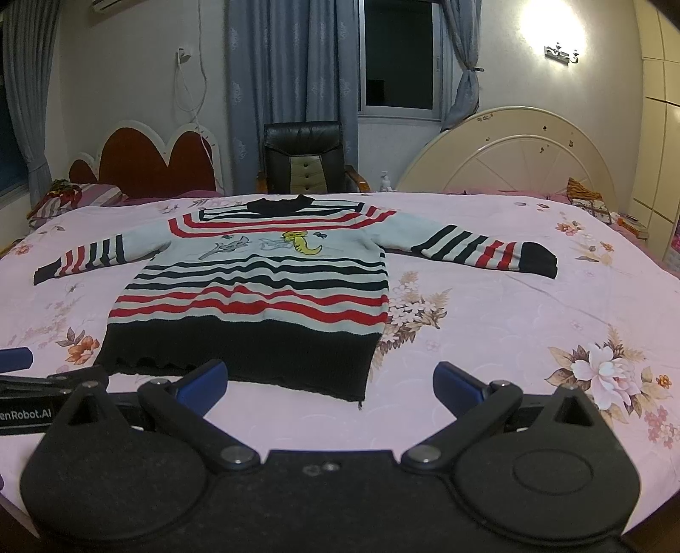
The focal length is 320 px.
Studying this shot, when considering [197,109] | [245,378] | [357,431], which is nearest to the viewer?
[357,431]

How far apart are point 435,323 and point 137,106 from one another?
7.615 ft

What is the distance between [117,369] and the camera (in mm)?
307

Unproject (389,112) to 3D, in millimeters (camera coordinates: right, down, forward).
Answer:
(352, -1123, 1766)

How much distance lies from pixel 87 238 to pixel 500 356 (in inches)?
36.10

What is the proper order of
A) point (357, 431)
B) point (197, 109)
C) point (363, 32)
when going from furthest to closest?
point (197, 109) > point (363, 32) > point (357, 431)

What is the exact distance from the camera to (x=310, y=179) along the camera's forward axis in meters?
1.669

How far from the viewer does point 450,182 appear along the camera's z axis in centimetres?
187.6

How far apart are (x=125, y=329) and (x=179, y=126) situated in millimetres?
1906

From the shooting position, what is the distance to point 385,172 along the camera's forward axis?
193.9 cm

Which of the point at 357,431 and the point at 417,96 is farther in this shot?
the point at 417,96

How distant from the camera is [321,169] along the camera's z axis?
1.665 metres

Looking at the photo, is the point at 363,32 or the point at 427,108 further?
the point at 427,108

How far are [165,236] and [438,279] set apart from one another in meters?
0.555

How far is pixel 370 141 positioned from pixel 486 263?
1617mm

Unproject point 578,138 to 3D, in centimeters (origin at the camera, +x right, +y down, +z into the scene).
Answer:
(177.2, -110.3, 158.1)

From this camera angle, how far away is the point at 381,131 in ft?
5.944

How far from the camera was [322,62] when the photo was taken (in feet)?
4.806

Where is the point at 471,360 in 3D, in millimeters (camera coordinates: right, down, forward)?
(155, 78, 327)

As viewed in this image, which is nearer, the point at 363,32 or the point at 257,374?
the point at 257,374

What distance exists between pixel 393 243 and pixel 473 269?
0.150 meters

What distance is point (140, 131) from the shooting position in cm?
167.6

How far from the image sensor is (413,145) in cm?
185.1
